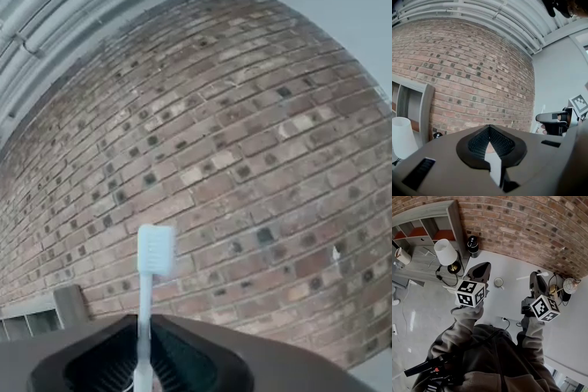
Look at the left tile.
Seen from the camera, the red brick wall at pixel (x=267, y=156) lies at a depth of 51.7cm.
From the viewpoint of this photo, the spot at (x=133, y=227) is 53.4cm away.
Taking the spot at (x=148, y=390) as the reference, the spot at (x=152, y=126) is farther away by 52.6cm.
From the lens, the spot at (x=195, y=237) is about 50.0cm away.
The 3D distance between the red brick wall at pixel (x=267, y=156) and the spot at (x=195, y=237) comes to 31.0cm.
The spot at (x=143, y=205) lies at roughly 54.4cm from the camera.
